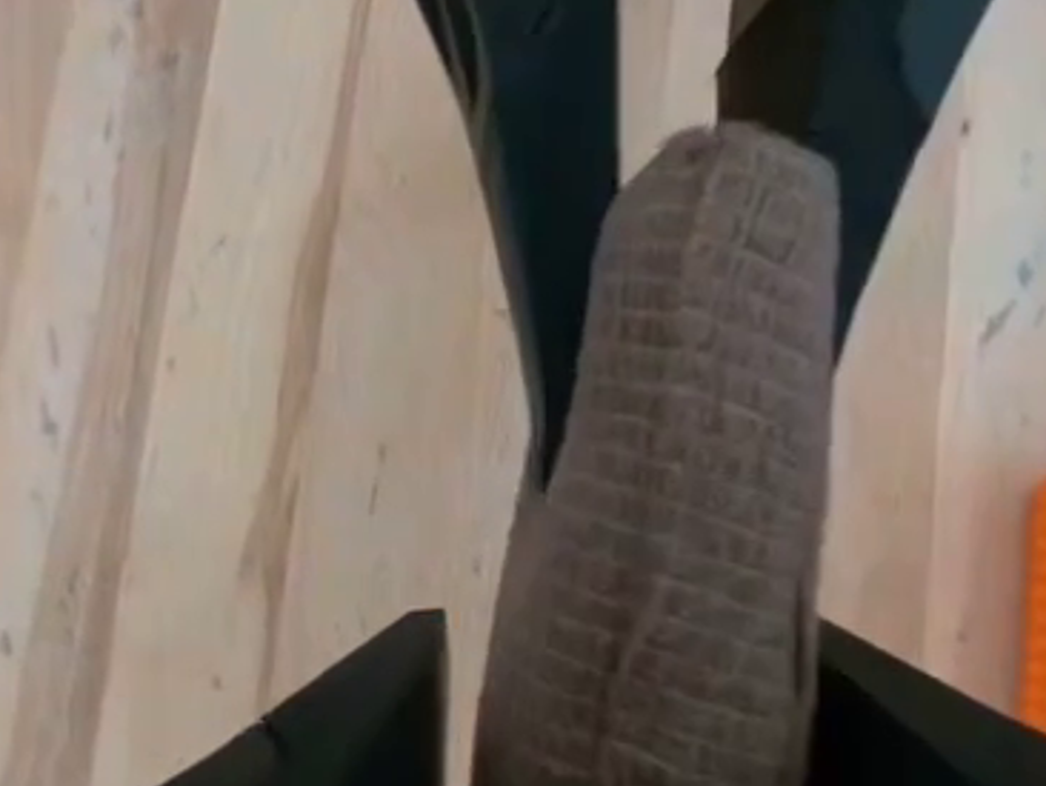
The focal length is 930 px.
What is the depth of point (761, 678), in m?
0.078
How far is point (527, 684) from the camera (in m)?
0.082
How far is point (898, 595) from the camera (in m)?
0.267
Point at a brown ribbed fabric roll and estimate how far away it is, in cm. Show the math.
Pixel: (650, 655)
Endpoints: (511, 553), (813, 573)
Span in the image = sqrt((813 - 511)^2 + (573 - 553)^2) = 303 px
Physical span: about 2.7 cm
Depth = focal length * physical span / span in the image = 930 * 2.7 / 303 = 8.3 cm
